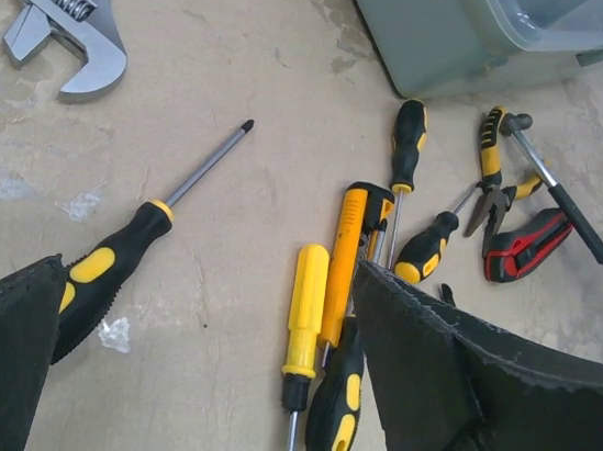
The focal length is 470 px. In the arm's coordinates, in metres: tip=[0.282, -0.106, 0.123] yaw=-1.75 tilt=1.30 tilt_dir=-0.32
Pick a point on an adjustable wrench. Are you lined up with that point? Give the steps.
Adjustable wrench: at (74, 23)
Spot straight below the gripper: (117, 320)
Gap right in the image: about -0.048 m
Gap up in the image: about 0.157 m
Image right, in the arm's axes = (cos(yaw), sin(yaw)) = (cos(-1.75), sin(-1.75)) = (-0.178, -0.984)
Image up, in the arm's axes = (-sin(yaw), cos(yaw)) = (0.984, -0.178)
Move = gap right * image right + gap up * image up = -0.048 * (-0.178, -0.984) + 0.157 * (0.984, -0.178) = (0.163, 0.019) m
New position = tip + move = (0.282, -0.106) + (0.163, 0.019) = (0.445, -0.087) m
Length of the move = sqrt(0.163^2 + 0.019^2) = 0.164 m
Lined up (within 0.02 m)? 0.164 >= 0.02, so no
